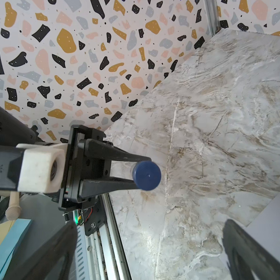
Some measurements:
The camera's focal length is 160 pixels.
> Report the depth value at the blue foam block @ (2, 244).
57.0 centimeters.
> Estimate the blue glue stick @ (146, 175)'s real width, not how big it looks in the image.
2.7 centimeters.
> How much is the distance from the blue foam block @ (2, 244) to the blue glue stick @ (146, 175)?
75.8 centimeters.
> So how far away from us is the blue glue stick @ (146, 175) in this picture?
14.2 centimeters.
